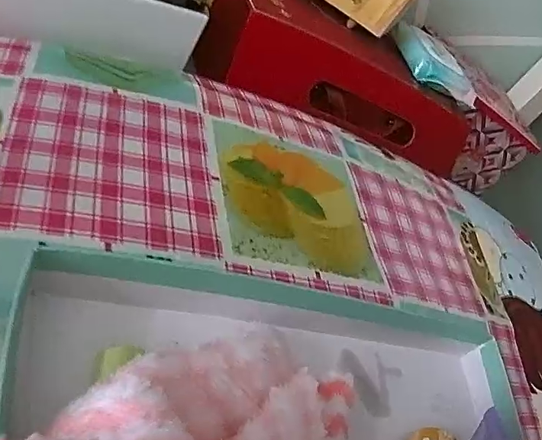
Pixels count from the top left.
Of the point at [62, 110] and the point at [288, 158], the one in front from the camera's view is the point at [62, 110].
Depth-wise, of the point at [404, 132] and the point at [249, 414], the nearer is the point at [249, 414].
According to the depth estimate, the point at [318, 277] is 10.6 inches from the camera.
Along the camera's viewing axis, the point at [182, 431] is 5.2 inches out.
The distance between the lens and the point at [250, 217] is 10.7 inches.
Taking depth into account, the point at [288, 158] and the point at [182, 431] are 9.1 inches apart.
